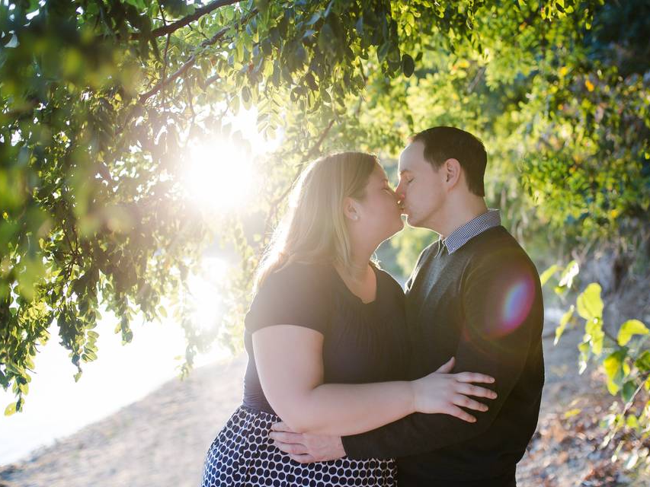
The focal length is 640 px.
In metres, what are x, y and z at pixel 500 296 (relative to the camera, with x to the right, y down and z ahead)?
(0.58, 0.17, 2.11)

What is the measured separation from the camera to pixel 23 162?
4.10 ft

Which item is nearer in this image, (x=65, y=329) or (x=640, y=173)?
(x=65, y=329)

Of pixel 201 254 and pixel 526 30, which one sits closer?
pixel 201 254

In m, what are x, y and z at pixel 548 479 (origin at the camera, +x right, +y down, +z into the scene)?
(1.97, 2.08, 5.63)

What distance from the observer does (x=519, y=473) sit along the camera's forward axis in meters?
6.08

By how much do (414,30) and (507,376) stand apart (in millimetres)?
2131

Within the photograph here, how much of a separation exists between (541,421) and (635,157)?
3.44 meters

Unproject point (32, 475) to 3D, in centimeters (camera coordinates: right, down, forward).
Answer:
(-380, 302, 837)

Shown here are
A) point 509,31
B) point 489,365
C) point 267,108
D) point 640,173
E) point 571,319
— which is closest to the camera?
point 489,365

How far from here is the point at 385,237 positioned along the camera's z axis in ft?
8.24

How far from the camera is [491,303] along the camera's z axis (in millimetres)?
2106

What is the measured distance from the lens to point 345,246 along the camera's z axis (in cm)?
232

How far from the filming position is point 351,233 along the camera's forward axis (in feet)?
7.89

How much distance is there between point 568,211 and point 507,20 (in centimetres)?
184

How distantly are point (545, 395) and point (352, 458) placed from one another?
767cm

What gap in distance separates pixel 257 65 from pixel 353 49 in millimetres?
481

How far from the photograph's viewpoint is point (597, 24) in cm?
638

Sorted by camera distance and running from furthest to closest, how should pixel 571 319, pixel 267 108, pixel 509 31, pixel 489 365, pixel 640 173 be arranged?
1. pixel 640 173
2. pixel 509 31
3. pixel 571 319
4. pixel 267 108
5. pixel 489 365

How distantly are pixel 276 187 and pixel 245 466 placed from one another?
8.01ft

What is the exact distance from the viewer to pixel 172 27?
2.09 m

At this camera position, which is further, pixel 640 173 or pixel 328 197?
pixel 640 173

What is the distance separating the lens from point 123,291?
2.61 meters
